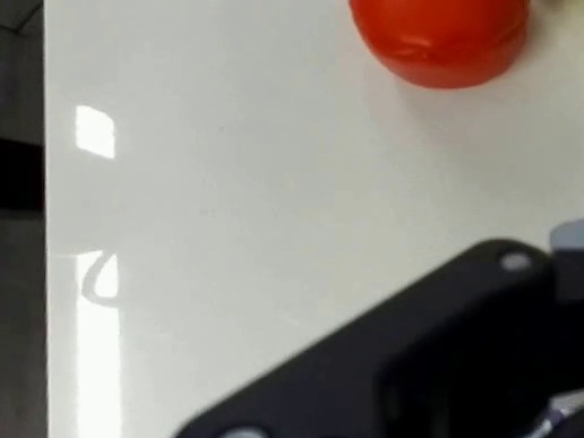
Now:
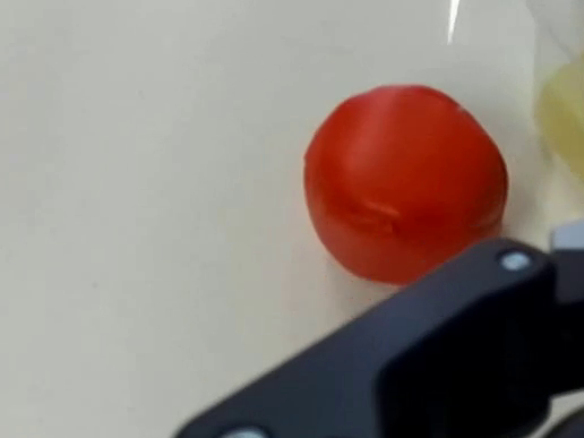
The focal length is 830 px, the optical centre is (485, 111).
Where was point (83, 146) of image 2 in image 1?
[175, 17]
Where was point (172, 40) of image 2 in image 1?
out of view
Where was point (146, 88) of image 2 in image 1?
out of view
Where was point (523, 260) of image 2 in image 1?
on the gripper
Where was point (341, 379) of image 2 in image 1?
on the gripper
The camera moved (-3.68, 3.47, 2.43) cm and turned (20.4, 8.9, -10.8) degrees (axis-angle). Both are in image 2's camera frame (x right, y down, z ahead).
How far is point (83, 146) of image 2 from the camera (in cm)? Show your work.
Match in image 1: (175, 17)
Lens distortion: small
Without the rotation = (175, 17) rotated by (-20.4, -8.9, 10.8) degrees = (10, 244)
Shift in y = 244 - 146 = 98 px
Pixels from centre = 244 - 111 = 133 px
Depth = (focal length × move down - pixels from centre × move ahead) / shift = (830 × 3.47 - 133 × 2.43) / 98 = (2880.1 - 323.19) / 98 = 2556.91 / 98 = 26.1 cm
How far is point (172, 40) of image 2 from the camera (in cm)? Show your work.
Match in image 1: out of view, so can't triangulate
Estimated depth ≈ 28.2 cm
